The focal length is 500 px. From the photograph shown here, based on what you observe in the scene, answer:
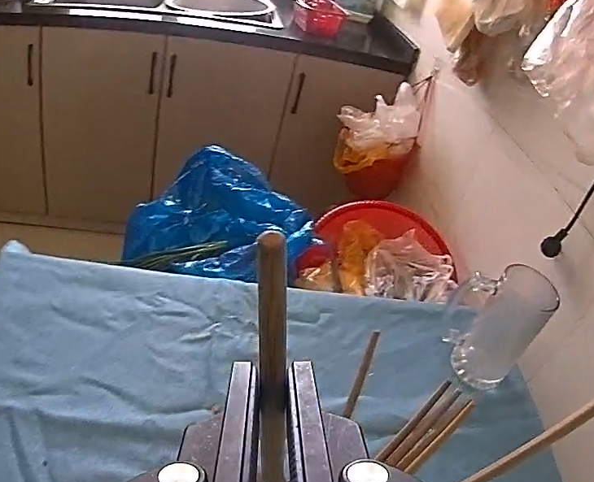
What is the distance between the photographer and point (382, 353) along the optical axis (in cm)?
59.9

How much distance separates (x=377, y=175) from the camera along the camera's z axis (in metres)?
1.313

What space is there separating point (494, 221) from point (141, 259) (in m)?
0.675

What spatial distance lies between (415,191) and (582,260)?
65.2cm

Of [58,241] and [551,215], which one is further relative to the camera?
[58,241]

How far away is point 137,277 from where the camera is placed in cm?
59.2

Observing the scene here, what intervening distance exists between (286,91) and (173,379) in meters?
1.070

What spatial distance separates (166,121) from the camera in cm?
140.6

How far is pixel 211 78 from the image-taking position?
134.0cm

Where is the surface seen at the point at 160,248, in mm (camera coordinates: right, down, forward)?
(-239, 13, 857)

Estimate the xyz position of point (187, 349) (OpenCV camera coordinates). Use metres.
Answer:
(-0.120, 0.119, 0.532)

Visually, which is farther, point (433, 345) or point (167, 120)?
point (167, 120)

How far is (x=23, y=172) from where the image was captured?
1451mm

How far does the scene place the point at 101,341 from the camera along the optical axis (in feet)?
1.661

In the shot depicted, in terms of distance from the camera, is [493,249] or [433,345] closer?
[433,345]

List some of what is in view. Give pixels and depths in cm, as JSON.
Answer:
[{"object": "blue bag", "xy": [211, 209], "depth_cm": 94.7}, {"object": "brown chopstick", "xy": [271, 307], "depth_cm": 12.1}, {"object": "red basin", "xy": [382, 225], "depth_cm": 105.2}, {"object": "table", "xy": [80, 356], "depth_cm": 48.4}]

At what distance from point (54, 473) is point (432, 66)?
49.38 inches

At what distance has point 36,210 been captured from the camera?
1546 mm
